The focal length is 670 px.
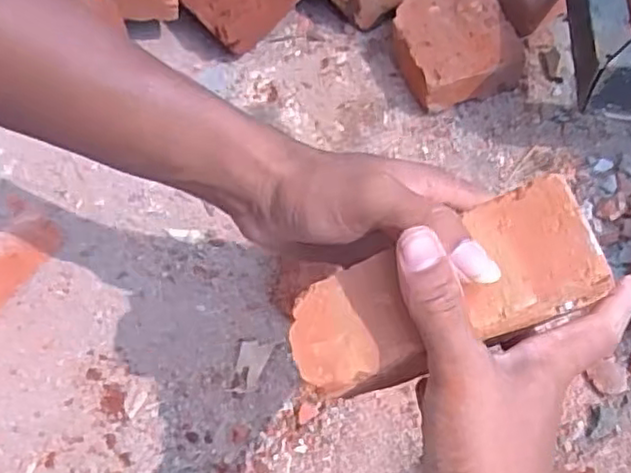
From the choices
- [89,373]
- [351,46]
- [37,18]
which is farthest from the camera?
[351,46]

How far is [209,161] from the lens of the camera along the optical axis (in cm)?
31.2

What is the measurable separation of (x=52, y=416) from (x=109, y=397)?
4.4cm

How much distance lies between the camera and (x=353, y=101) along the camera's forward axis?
26.17 inches

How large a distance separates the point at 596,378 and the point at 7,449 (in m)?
0.46

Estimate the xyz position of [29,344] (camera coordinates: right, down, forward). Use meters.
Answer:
(-0.227, 0.087, 0.566)

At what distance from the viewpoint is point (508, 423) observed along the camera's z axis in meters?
0.25

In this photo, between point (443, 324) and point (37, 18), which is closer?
point (443, 324)

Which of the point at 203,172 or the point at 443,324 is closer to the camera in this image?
the point at 443,324

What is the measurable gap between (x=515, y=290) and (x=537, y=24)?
489 millimetres

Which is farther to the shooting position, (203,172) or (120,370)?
(120,370)

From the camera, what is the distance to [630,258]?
574 mm

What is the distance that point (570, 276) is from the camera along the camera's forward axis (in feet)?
0.86

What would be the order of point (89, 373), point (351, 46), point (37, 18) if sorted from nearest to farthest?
1. point (37, 18)
2. point (89, 373)
3. point (351, 46)

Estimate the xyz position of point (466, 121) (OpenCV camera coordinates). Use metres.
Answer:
(0.147, -0.111, 0.645)

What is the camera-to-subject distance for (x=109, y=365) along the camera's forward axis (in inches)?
21.82

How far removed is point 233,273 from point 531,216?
35.2 centimetres

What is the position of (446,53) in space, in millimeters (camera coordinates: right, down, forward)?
(121, -168, 617)

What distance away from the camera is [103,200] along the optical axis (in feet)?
2.04

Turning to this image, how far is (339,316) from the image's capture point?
0.30 m

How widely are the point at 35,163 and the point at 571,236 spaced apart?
523mm

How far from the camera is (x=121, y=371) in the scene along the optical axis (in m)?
0.55

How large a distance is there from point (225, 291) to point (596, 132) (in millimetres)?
380
